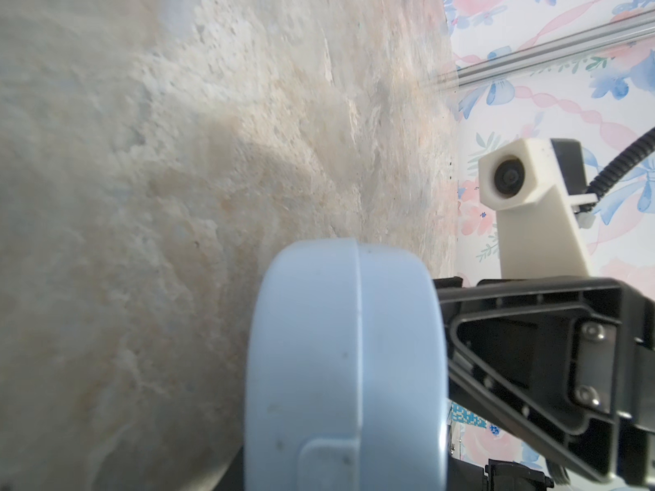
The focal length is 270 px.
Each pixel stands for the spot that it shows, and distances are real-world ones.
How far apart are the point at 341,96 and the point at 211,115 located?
0.10 m

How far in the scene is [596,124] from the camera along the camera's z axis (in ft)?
1.92

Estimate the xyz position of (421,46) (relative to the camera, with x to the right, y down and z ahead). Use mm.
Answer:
(122, -240, 352)

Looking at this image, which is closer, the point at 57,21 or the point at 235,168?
the point at 57,21

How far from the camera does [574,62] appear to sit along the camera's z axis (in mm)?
617

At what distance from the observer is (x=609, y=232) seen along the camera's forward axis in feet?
1.81

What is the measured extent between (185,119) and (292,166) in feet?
0.17

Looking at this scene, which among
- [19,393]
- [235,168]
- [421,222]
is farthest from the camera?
[421,222]

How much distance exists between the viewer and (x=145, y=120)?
0.08 meters

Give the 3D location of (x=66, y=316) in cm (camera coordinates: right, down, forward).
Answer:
(-5.8, 1.5, 6.5)

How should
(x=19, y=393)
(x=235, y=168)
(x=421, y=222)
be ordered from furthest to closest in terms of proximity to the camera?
1. (x=421, y=222)
2. (x=235, y=168)
3. (x=19, y=393)

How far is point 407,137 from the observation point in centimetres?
29.1

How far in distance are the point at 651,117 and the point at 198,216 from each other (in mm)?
874

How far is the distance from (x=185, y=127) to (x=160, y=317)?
0.178 ft

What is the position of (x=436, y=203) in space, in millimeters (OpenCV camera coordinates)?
(174, -62, 431)

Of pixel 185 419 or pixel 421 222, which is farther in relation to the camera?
pixel 421 222

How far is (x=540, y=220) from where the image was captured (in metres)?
0.14

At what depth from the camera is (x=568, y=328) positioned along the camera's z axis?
0.10 metres

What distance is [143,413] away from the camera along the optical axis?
0.08 metres

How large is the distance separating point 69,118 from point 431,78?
0.45m

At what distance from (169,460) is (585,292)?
151mm

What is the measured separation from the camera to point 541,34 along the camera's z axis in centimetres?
59.4

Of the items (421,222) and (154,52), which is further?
(421,222)
